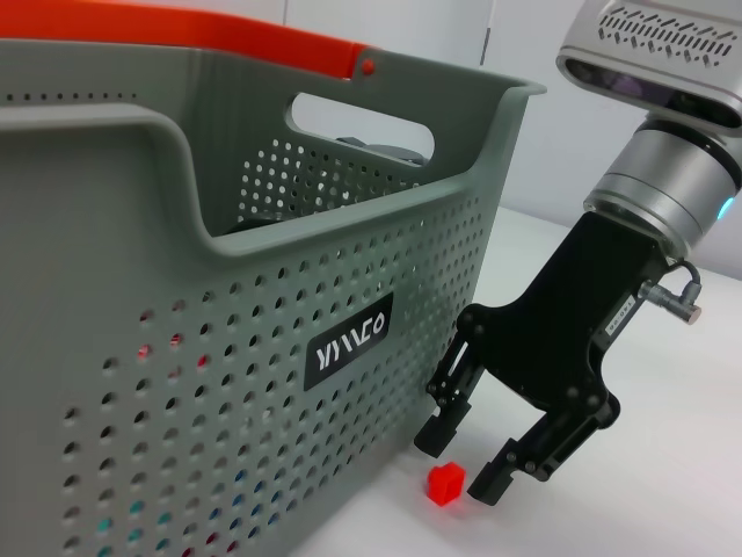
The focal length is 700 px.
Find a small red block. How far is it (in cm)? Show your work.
Location: (443, 483)
Endpoints: (443, 506), (447, 464)
Size in pixels = √((447 - 443)² + (506 - 464)²) = 42 px
Real size ≈ 2.0 cm
Distance from the camera = focal length × real size / size in pixels = 700 × 2.0 / 42 = 33.3 cm
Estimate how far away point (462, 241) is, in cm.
34.4
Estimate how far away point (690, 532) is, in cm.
36.0
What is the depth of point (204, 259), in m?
0.182
